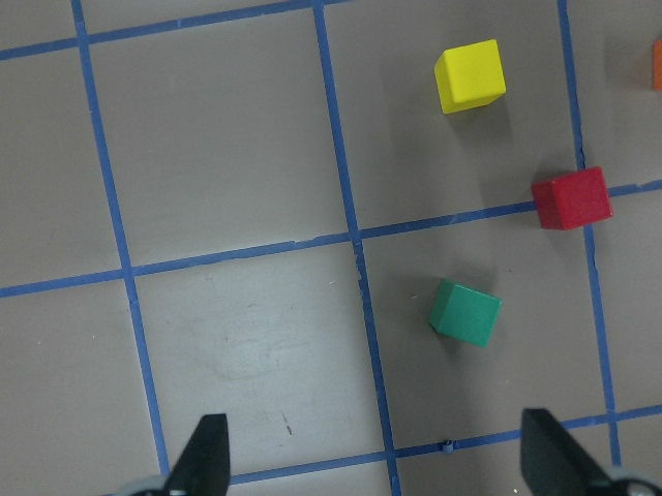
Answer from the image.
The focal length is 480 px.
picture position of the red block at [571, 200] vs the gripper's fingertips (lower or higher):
Higher.
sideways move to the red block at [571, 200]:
20.6 centimetres to the right.
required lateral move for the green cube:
Right.
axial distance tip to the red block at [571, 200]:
29.7 centimetres.
